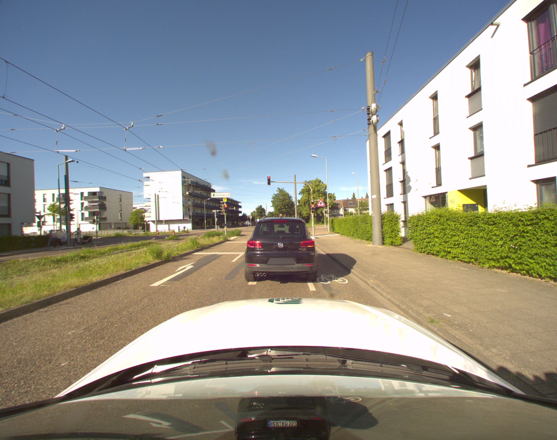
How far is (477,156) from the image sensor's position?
9.25 metres

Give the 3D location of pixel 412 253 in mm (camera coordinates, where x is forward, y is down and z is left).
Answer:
(7817, 1302, -4888)

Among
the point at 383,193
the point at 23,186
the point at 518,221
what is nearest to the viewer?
the point at 518,221

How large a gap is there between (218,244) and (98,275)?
28.7 ft

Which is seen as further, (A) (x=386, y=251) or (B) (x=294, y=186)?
(B) (x=294, y=186)

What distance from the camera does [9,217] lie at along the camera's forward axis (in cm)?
2008

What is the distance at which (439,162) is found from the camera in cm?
1177

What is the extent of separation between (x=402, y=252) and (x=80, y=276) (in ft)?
34.5

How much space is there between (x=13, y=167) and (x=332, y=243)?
31.1 m

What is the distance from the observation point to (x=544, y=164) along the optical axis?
272 inches

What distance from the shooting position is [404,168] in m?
15.1

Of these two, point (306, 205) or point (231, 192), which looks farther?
point (306, 205)

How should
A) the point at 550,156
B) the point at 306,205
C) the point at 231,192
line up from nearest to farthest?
the point at 550,156 → the point at 231,192 → the point at 306,205

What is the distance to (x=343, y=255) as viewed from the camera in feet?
27.0

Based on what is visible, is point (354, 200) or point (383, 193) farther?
point (354, 200)

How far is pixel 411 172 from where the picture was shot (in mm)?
13934

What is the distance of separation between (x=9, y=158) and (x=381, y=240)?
110 ft

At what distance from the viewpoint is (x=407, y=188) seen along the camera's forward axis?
14399mm

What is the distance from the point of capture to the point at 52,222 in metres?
59.7

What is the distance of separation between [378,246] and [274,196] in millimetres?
59164

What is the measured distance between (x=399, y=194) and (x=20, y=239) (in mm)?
31032

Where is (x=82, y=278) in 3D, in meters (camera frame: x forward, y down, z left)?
(5.29, 1.51, 5.07)

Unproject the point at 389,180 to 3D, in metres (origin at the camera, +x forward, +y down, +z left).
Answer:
(17.09, -3.07, -8.82)
